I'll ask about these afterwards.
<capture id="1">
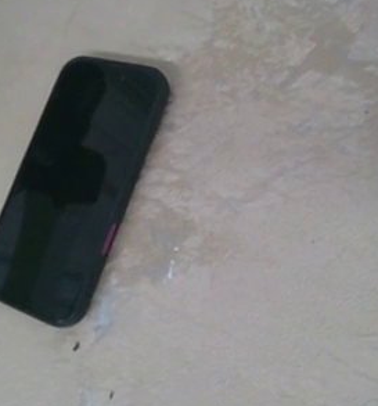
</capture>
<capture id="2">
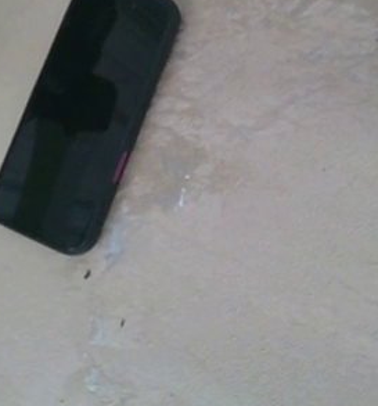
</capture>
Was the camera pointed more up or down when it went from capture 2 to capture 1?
up
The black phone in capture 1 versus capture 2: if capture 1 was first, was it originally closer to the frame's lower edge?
yes
